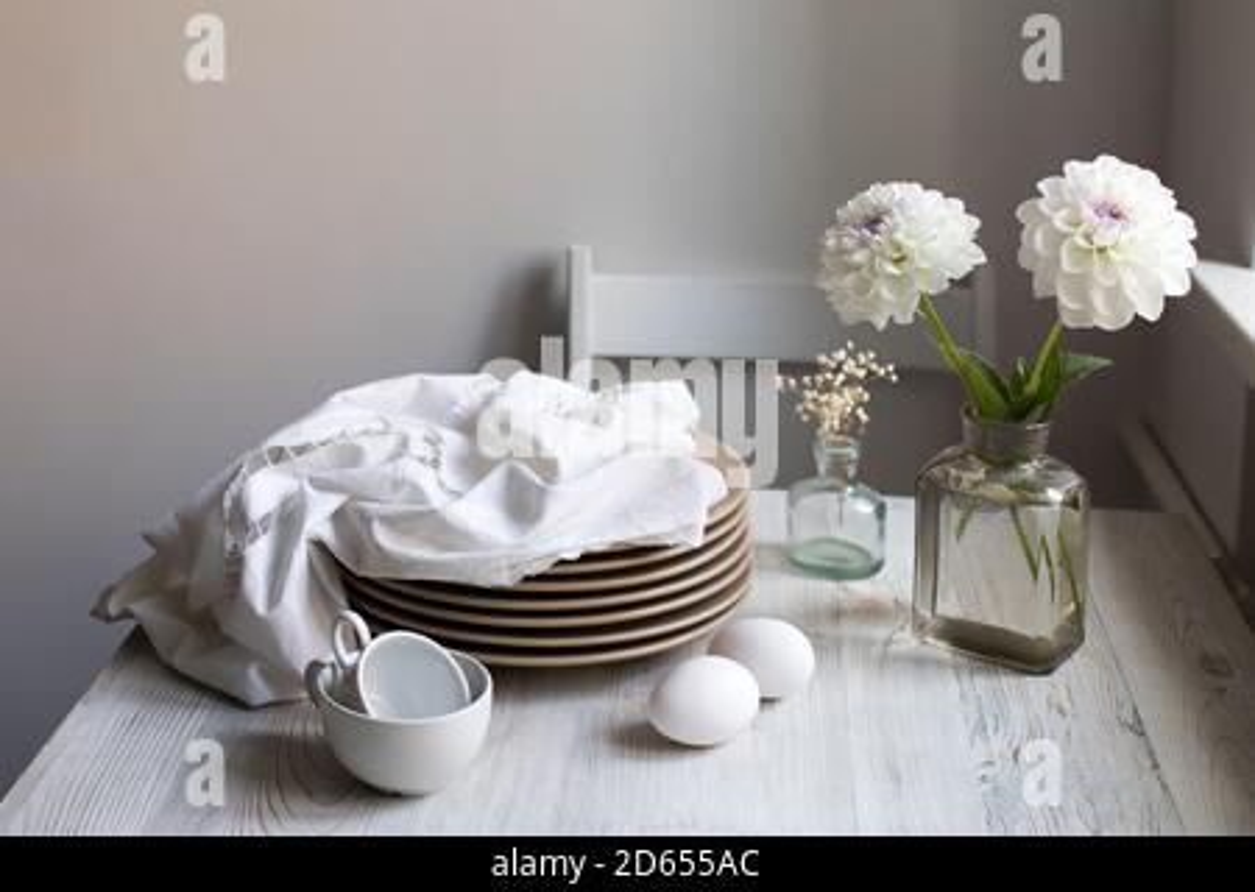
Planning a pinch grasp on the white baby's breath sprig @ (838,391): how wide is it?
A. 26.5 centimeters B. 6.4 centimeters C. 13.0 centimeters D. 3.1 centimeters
B

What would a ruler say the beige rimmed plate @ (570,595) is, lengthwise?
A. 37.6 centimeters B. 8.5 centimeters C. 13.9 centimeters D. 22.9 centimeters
D

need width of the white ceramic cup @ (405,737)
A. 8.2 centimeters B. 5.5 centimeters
A

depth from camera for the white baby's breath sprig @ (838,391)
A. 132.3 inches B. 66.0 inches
B

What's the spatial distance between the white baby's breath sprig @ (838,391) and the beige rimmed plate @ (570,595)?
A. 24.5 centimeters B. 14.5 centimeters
A

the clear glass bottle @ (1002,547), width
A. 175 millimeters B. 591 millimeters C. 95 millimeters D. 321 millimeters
C

